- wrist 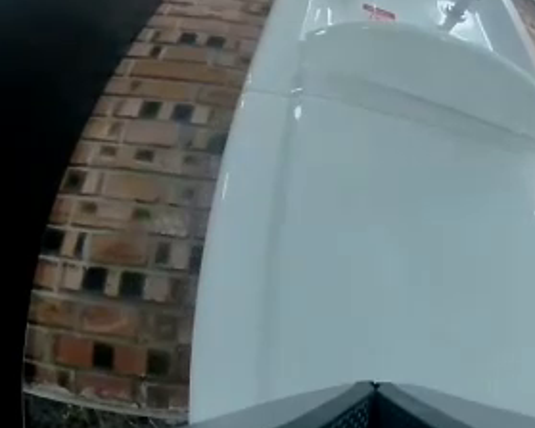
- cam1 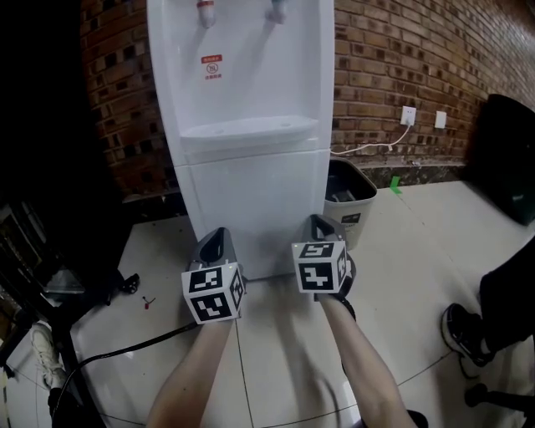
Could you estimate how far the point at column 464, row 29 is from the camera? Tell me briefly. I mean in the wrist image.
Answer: Estimated at 26.3 cm.
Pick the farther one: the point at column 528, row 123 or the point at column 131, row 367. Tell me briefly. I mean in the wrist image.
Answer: The point at column 131, row 367, it's more distant.
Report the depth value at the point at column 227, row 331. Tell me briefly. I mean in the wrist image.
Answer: Approximately 11.5 cm.
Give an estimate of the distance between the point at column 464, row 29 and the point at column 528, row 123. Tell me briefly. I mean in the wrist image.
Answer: Just about 18.7 cm.
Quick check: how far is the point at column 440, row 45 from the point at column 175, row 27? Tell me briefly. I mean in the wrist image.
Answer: ~78.0 cm
